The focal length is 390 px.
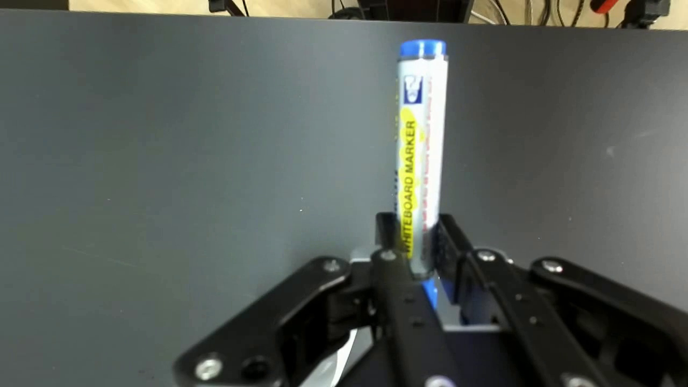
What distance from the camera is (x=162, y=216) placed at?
454 millimetres

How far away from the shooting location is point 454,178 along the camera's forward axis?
1.298 feet

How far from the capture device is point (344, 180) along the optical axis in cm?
41.6

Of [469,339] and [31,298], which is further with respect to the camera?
[31,298]

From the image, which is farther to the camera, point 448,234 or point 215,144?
point 215,144

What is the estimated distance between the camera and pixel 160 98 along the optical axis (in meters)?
0.465

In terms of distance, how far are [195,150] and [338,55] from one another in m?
0.194

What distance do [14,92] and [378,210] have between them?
0.490 meters

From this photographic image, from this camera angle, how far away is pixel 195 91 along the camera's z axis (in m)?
0.457

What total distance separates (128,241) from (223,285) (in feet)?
0.426

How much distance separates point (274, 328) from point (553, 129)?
37.5 cm

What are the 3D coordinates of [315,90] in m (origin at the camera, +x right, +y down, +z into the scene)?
(-0.034, -0.115, 0.431)

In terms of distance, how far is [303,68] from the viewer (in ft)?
1.427

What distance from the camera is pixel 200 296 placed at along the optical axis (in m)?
0.438

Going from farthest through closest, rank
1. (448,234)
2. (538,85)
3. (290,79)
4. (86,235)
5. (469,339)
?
(86,235) > (290,79) > (538,85) > (448,234) > (469,339)

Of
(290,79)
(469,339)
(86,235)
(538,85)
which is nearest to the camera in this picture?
(469,339)

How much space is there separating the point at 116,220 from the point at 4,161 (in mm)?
182

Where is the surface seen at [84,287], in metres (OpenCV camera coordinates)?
(-0.310, 0.109, 0.466)

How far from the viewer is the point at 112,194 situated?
1.537 feet

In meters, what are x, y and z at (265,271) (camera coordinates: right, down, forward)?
(-0.087, 0.082, 0.425)

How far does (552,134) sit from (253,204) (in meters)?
0.315

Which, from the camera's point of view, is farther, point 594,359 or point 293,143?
point 293,143

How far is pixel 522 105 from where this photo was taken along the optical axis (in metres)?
0.390
